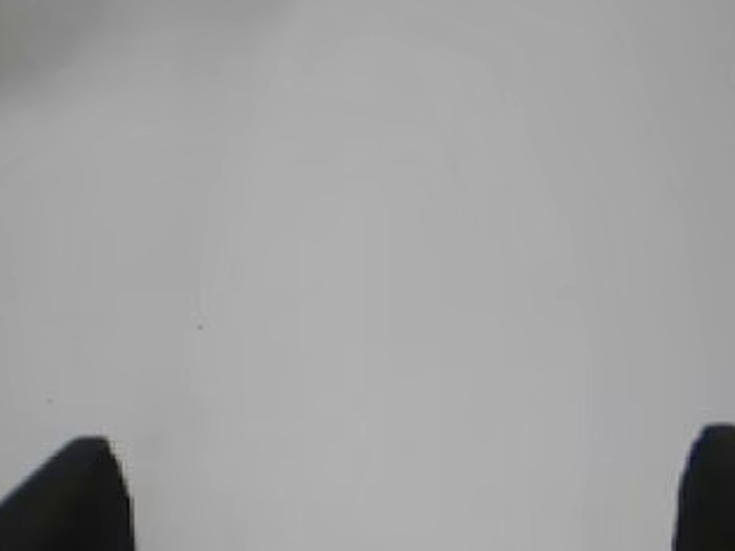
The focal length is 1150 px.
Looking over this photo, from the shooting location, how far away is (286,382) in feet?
1.230

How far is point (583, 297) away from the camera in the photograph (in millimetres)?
386

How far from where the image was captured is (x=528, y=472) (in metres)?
0.352

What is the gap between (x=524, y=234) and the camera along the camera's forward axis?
40.2 cm

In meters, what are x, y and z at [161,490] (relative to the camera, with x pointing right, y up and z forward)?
(-0.063, -0.066, 0.356)

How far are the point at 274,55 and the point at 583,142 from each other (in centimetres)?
12.7

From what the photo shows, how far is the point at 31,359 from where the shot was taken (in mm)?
386

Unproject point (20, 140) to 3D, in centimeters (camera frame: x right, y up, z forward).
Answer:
(-12.9, 5.1, 44.0)

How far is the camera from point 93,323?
393 millimetres

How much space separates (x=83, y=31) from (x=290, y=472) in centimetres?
21.5

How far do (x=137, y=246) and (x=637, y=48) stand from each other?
206 millimetres

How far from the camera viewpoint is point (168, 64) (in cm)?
45.8

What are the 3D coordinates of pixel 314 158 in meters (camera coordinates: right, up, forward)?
(-0.019, 0.043, 0.427)

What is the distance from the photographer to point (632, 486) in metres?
0.347

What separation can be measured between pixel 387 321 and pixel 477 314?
30 mm

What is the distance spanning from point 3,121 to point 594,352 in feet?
0.782

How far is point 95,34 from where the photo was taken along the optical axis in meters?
0.470

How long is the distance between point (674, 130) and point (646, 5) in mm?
66
